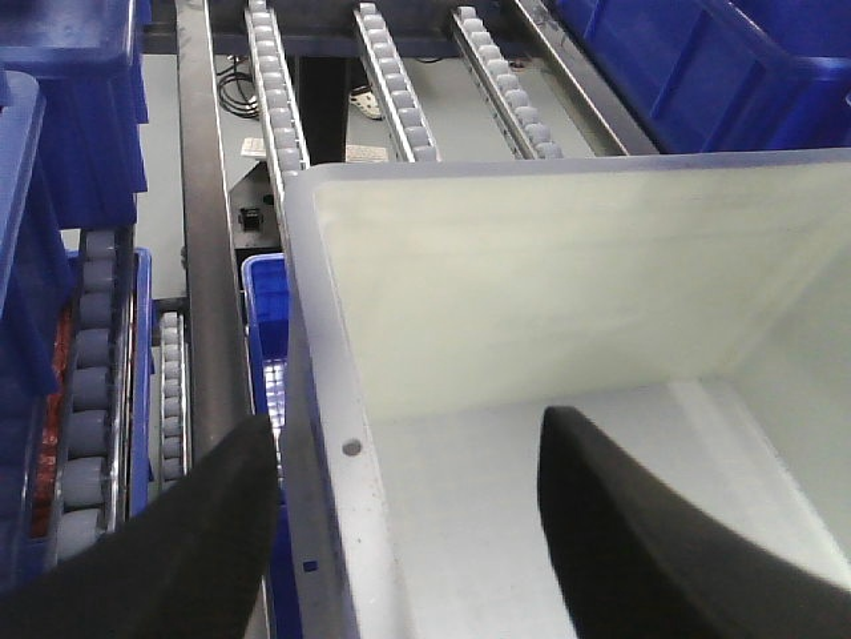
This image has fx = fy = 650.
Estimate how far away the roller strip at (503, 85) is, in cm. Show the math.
Real size ~ 4.4 cm
Edges: (484, 98), (516, 78)
Apparent size = sqrt((516 - 484)**2 + (98 - 78)**2) = 38 px
Depth = focal length * real size / apparent size = 650 * 4.4 / 38 = 75.3 cm
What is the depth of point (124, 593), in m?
0.064
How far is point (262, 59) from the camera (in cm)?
75.4
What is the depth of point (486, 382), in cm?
46.6
